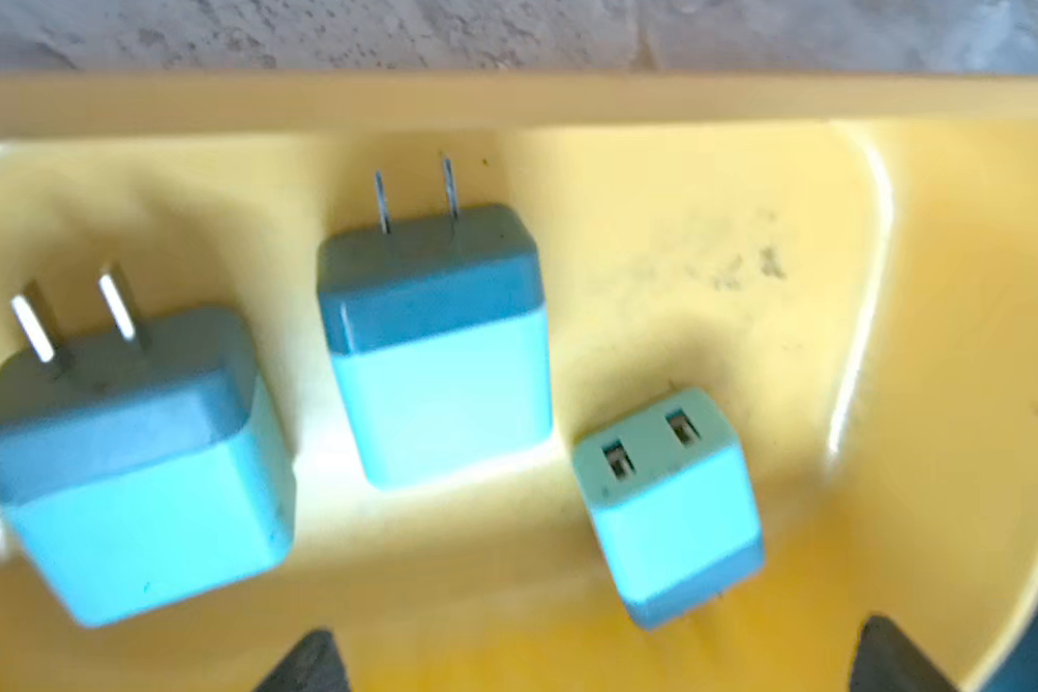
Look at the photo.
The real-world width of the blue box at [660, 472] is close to 4 centimetres.
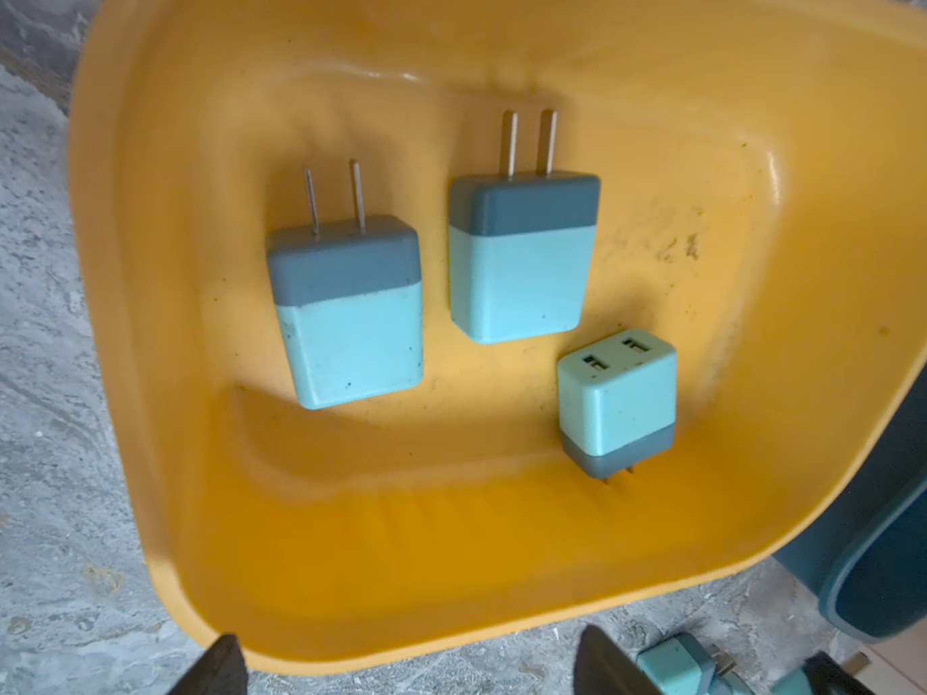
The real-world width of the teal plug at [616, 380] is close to 4 centimetres.
